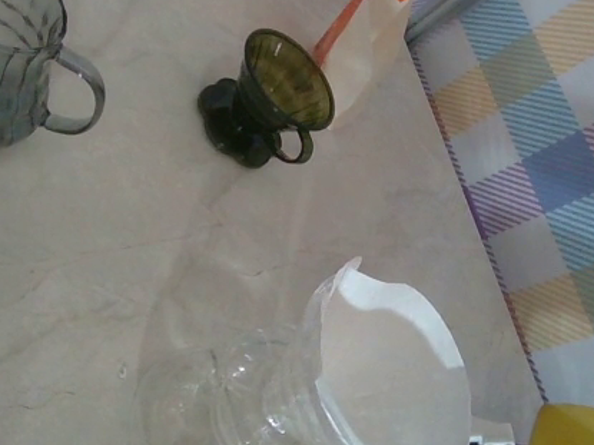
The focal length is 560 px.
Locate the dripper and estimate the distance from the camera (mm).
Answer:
(392, 372), 281 mm

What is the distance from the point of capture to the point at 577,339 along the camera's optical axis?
781 millimetres

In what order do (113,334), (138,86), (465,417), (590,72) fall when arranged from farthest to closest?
(590,72), (138,86), (113,334), (465,417)

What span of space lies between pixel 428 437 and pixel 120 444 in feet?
0.628

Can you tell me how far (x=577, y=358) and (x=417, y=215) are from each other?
29.5 centimetres

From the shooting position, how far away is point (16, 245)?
34.7cm

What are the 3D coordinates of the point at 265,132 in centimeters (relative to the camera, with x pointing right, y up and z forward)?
(-2.9, 8.1, 50.5)

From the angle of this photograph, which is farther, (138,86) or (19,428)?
(138,86)

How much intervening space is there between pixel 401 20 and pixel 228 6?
0.196m

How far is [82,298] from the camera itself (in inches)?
14.34

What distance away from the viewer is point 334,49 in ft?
2.043

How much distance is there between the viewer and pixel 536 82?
0.854m

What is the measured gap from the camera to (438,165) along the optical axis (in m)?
0.834

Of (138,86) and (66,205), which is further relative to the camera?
(138,86)

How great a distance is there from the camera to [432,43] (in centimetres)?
97.9

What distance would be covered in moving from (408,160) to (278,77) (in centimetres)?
30.5

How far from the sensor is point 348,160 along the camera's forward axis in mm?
669

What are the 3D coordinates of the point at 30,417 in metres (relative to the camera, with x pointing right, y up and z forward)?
(-0.154, -0.113, 0.311)
